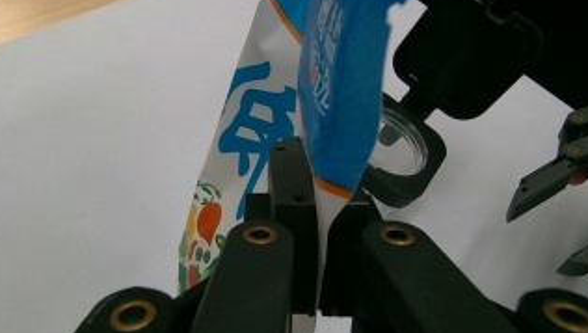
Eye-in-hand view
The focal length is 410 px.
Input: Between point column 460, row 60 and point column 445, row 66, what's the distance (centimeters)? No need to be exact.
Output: 1 cm.
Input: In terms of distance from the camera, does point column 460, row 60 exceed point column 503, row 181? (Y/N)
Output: N.
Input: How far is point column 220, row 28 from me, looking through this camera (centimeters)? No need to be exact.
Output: 40 cm.
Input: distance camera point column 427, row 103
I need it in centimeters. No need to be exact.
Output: 29 cm.
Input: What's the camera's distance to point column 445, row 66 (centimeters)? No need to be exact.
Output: 28 cm.
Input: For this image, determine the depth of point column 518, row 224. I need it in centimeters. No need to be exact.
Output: 39 cm.
